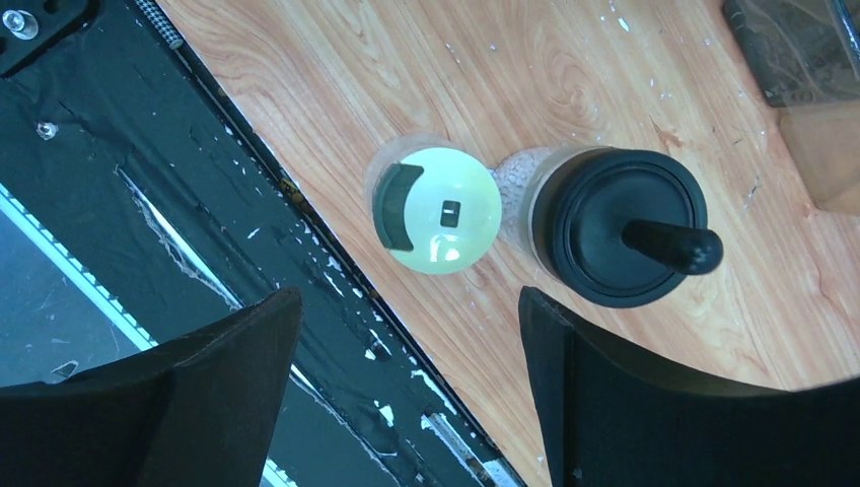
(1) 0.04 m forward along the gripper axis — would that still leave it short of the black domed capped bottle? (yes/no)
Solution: No
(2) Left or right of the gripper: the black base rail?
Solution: Left
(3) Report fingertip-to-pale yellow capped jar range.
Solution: 0.033 m
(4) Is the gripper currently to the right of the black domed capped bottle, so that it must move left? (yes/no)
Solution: No
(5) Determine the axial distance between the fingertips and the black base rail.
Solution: 0.111 m
